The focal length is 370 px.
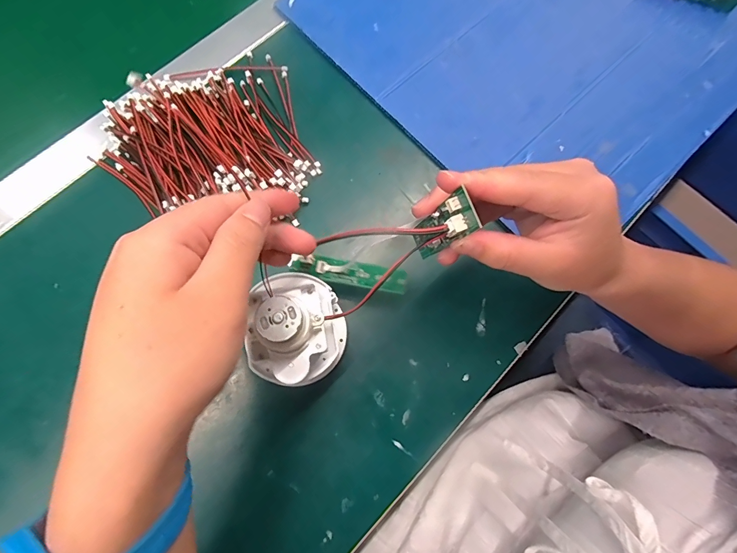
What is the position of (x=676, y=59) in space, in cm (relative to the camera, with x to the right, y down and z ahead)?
(28.5, -20.1, 35.7)

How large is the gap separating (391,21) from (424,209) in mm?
247

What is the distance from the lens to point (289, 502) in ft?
0.823

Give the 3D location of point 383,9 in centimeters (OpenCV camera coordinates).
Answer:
(1.3, -25.2, 35.1)

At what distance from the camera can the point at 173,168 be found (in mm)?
278

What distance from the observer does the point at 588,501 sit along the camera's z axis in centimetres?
25.6

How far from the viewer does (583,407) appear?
0.369m

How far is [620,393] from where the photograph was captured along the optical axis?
351 millimetres

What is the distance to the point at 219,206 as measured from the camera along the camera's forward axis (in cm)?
16.1

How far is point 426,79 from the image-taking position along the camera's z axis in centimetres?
33.6

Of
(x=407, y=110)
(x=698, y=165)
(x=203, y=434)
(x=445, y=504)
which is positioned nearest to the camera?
(x=203, y=434)

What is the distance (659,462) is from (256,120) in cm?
38.0

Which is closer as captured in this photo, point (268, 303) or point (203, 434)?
point (268, 303)

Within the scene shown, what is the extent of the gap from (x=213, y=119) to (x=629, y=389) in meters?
0.424

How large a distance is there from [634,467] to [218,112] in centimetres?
39.7

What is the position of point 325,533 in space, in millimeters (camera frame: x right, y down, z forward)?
(-29, 170, 248)

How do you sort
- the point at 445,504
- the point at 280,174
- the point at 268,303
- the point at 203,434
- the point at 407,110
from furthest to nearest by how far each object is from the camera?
the point at 445,504 > the point at 407,110 > the point at 280,174 > the point at 203,434 > the point at 268,303

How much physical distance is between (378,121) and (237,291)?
0.237m

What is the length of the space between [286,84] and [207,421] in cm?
28.5

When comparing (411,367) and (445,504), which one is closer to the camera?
(411,367)

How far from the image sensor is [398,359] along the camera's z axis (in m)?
0.280

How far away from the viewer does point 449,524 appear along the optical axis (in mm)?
382
